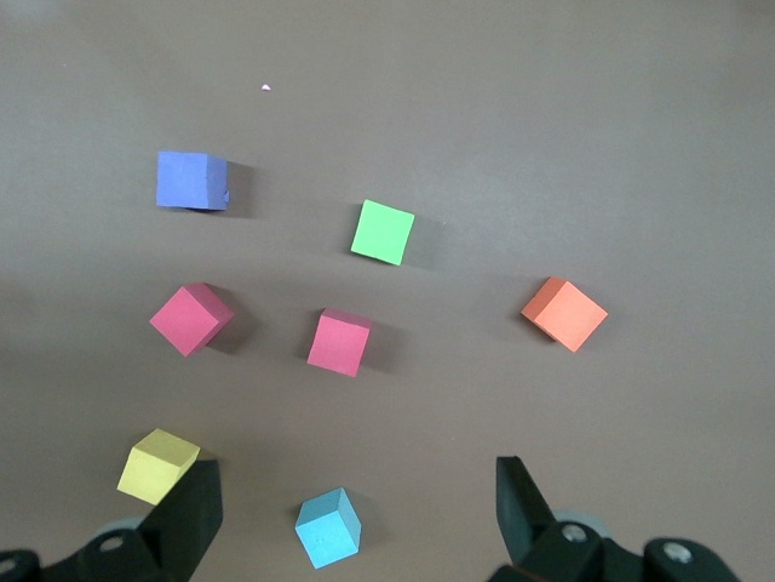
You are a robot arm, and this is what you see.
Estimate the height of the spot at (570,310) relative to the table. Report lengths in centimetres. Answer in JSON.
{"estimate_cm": 6.0}

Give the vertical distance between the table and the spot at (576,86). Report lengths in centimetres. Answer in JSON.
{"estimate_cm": 0.0}

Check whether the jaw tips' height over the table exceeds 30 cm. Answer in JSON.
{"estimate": true}

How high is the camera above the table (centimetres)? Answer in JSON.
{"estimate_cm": 58.7}

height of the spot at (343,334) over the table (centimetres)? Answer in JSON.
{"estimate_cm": 6.0}

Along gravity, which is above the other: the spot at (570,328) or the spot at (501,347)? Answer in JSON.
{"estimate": "spot at (570,328)"}

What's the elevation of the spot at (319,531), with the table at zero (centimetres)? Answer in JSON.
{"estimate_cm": 5.9}

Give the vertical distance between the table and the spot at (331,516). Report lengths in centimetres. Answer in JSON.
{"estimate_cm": 5.7}

